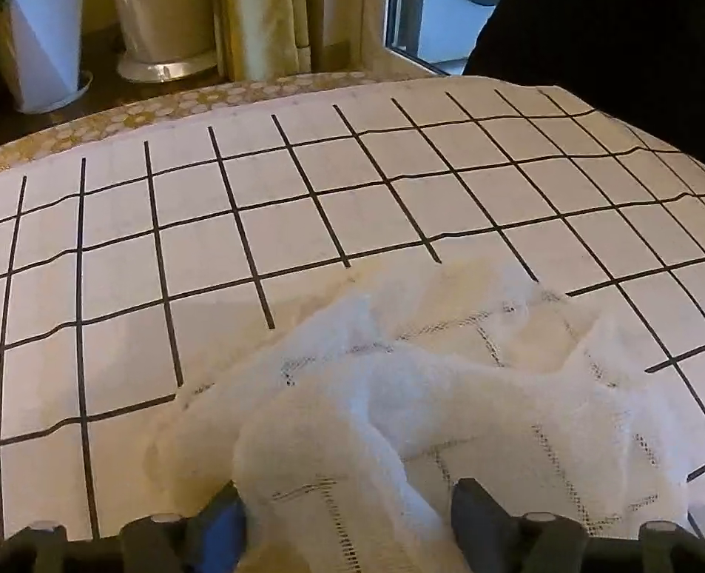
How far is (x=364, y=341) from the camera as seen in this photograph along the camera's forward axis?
0.198m

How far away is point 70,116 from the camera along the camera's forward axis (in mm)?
1314

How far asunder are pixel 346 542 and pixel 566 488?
7.7 centimetres

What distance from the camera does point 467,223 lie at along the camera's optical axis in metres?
0.262

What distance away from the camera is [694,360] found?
0.690ft

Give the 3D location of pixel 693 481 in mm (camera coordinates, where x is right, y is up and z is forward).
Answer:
(128, -69, 170)

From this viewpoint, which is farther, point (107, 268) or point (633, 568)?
point (107, 268)

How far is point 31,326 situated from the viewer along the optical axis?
0.696 ft

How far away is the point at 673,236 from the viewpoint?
10.61 inches

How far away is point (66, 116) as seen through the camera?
1.323 metres

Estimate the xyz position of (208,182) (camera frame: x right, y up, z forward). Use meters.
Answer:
(-0.074, 0.055, 0.280)

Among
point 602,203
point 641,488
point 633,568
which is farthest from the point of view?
point 602,203

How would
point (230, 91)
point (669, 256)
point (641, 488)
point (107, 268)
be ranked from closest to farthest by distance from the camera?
point (641, 488)
point (107, 268)
point (669, 256)
point (230, 91)

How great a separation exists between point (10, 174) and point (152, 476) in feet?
0.768

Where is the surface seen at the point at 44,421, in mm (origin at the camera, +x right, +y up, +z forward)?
(-116, -47, 181)

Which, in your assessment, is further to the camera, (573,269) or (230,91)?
(230,91)

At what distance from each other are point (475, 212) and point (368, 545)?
7.25 inches

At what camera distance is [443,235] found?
256 mm

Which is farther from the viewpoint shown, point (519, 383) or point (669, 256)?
point (669, 256)

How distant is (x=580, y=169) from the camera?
30.6cm

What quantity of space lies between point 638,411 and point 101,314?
8.46 inches

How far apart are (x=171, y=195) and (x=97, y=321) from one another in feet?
0.279

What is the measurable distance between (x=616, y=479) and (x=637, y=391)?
4.6 cm
